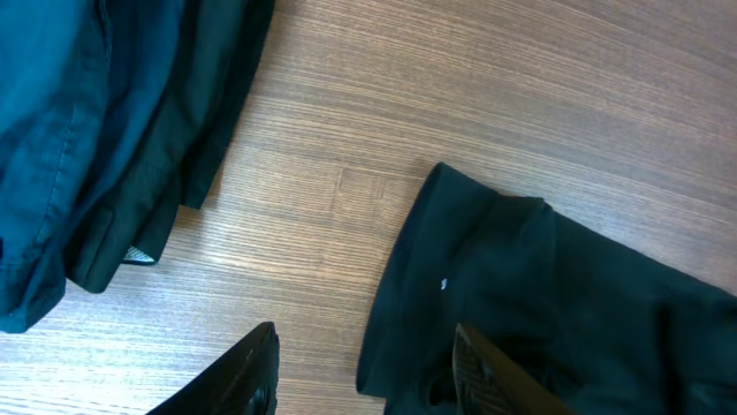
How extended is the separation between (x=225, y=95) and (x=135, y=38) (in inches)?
2.84

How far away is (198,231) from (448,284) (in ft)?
0.68

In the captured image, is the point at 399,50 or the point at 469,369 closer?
the point at 469,369

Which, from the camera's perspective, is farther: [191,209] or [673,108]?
[673,108]

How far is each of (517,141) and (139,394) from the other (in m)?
0.38

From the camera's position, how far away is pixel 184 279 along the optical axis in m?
0.29

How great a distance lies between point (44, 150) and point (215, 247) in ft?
0.43

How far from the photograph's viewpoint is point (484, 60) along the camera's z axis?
0.33 m

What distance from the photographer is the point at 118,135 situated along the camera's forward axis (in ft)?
0.70

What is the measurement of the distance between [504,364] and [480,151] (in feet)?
0.93

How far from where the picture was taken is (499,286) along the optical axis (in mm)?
310

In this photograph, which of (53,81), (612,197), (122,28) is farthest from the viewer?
(612,197)

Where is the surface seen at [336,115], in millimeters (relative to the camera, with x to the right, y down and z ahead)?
(-26, -76, 306)

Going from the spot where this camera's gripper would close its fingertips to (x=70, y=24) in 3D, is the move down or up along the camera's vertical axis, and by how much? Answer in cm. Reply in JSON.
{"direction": "up", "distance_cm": 11.8}

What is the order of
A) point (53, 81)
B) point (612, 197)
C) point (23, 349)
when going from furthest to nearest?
point (612, 197) → point (23, 349) → point (53, 81)

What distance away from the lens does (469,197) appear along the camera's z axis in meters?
0.32

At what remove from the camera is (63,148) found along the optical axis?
7.48 inches

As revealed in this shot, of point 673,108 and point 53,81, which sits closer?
point 53,81

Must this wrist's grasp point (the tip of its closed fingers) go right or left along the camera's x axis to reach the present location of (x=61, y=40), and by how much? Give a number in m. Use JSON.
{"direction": "left", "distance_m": 0.140}

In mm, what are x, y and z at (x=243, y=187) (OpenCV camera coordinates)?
(-100, -17, 297)

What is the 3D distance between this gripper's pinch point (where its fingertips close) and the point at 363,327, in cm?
23.7

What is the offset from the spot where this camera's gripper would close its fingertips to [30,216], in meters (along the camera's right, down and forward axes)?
(-0.171, -0.030, 0.093)

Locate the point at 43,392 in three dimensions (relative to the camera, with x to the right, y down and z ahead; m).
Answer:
(-0.248, 0.140, 0.282)

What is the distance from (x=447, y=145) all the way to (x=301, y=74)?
5.34 inches

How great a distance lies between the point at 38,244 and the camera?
0.635 ft

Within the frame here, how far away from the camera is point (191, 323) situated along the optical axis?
0.975 ft

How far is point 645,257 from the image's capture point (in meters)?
0.36
